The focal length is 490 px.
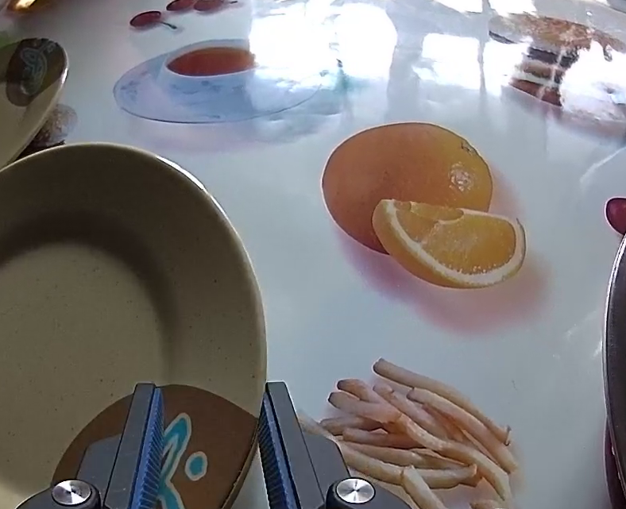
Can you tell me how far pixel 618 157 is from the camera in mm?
179

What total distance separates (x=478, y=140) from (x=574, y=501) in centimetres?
13.7

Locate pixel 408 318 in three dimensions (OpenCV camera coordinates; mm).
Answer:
(31, 20, 154)

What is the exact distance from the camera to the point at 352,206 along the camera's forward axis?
7.03 inches

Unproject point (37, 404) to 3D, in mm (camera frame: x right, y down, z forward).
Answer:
(-84, 47, 129)

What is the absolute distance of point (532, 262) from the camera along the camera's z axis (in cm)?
15.9

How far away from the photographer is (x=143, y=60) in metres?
0.25

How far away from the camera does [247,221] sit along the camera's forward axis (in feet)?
0.59

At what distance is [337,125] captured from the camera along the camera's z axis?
201 millimetres

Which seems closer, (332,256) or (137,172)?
(137,172)

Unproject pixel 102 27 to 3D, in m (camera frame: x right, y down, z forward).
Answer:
(-0.133, -0.155, 0.279)

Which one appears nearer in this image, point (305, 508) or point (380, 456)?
point (305, 508)

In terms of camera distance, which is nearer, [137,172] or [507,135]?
[137,172]

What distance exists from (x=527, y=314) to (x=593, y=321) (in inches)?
1.02

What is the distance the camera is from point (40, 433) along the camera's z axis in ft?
0.41

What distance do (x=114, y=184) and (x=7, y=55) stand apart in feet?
0.66

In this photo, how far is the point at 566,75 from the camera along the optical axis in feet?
0.68

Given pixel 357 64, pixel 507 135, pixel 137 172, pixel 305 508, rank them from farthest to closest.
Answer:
pixel 357 64, pixel 507 135, pixel 137 172, pixel 305 508

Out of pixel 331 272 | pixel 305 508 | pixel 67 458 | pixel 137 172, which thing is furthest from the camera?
pixel 331 272

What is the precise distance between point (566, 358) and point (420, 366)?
1.96 inches

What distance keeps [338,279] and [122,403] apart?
80 mm

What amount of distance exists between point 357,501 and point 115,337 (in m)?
0.09

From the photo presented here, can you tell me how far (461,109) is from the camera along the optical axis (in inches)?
7.85
